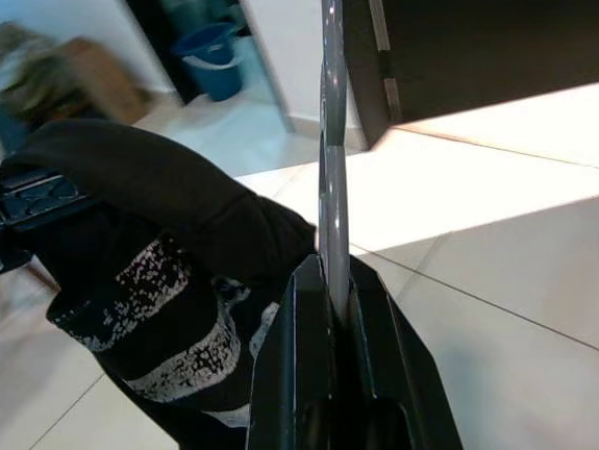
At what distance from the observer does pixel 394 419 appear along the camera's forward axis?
0.215ft

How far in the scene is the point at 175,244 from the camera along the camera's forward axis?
10.70 inches

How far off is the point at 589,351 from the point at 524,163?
1.642ft

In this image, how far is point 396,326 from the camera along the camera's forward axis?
7.9 cm

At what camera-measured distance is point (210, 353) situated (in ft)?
0.98

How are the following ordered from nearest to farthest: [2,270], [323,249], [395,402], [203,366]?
[395,402]
[323,249]
[2,270]
[203,366]

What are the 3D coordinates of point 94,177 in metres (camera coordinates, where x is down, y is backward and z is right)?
(-0.025, -0.227, -0.110)

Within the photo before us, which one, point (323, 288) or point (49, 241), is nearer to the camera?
point (323, 288)

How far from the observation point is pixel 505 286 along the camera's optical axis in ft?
3.17

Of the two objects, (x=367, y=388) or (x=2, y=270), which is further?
(x=2, y=270)

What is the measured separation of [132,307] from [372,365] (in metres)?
0.23

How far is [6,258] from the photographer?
0.23 m

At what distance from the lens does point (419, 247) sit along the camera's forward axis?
1100mm

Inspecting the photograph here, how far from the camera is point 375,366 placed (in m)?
0.07

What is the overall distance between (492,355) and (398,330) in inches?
37.24

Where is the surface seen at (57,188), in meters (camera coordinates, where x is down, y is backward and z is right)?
(-0.020, -0.233, -0.133)

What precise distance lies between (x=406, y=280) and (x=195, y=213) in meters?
0.88

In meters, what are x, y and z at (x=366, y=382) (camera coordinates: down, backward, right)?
(0.025, -0.069, 0.010)

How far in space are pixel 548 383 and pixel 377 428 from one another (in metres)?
0.96

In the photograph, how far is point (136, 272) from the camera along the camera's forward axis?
0.864ft

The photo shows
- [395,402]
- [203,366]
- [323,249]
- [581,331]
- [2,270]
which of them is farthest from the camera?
[581,331]
